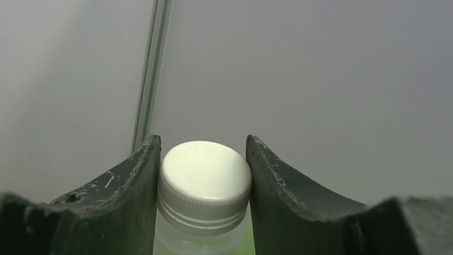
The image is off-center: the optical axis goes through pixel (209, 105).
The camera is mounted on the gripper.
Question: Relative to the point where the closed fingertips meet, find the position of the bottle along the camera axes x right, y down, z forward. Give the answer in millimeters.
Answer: -1, 39, -27

